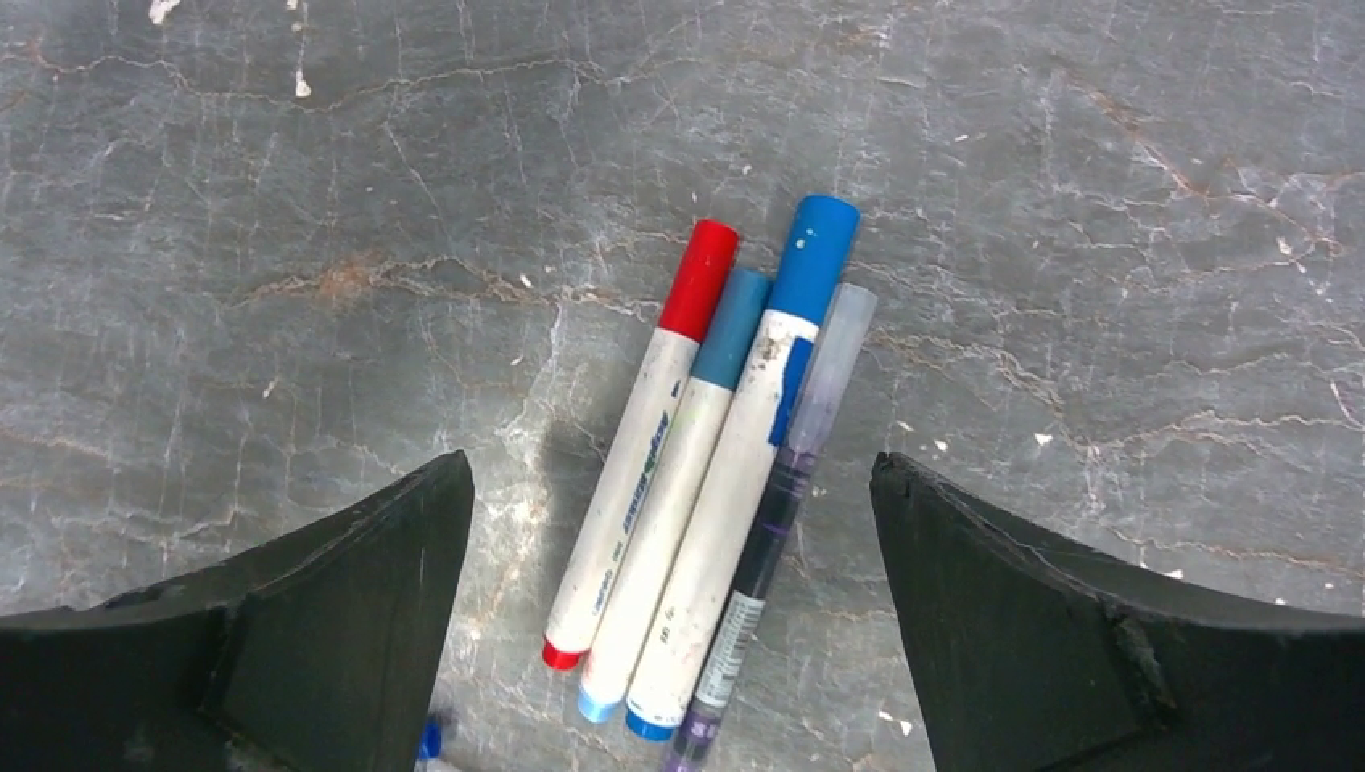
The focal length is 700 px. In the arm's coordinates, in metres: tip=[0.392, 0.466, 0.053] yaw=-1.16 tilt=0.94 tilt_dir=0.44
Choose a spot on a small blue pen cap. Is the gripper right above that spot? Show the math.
Small blue pen cap: at (718, 365)
Spot straight below the gripper: (677, 460)
Offset right in the picture ≈ 0.010 m
Offset up in the picture ≈ 0.024 m
Picture right, in the arm's axes = (cos(yaw), sin(yaw)) = (cos(-1.16), sin(-1.16)) = (0.399, -0.917)
Picture up, in the arm's axes = (-sin(yaw), cos(yaw)) = (0.917, 0.399)
Move = offset right * picture right + offset up * picture up = 0.010 * (0.399, -0.917) + 0.024 * (0.917, 0.399) = (0.026, 0.000) m
Target = tip + move = (0.392, 0.466) + (0.026, 0.000) = (0.418, 0.466) m
Distance to move = sqrt(0.026^2 + 0.000^2) = 0.026 m
Lined up (within 0.02 m)? 0.026 >= 0.02, so no
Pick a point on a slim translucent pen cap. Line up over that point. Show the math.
Slim translucent pen cap: at (855, 301)
Spot straight below the gripper: (677, 460)
Offset right in the picture ≈ 0.044 m
Offset up in the picture ≈ 0.040 m
Picture right, in the arm's axes = (cos(yaw), sin(yaw)) = (cos(-1.16), sin(-1.16)) = (0.399, -0.917)
Picture up, in the arm's axes = (-sin(yaw), cos(yaw)) = (0.917, 0.399)
Move = offset right * picture right + offset up * picture up = 0.044 * (0.399, -0.917) + 0.040 * (0.917, 0.399) = (0.054, -0.024) m
Target = tip + move = (0.392, 0.466) + (0.054, -0.024) = (0.446, 0.442) m
Distance to move = sqrt(0.054^2 + (-0.024)^2) = 0.059 m
Already lined up (within 0.02 m)? 0.059 >= 0.02, so no
